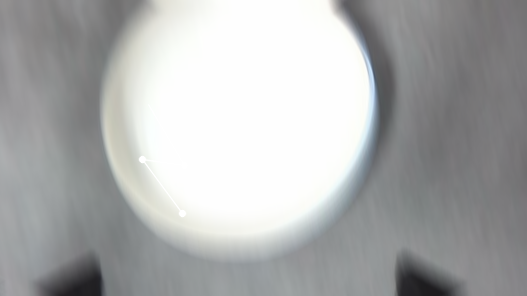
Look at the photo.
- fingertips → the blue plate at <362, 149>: 164 mm
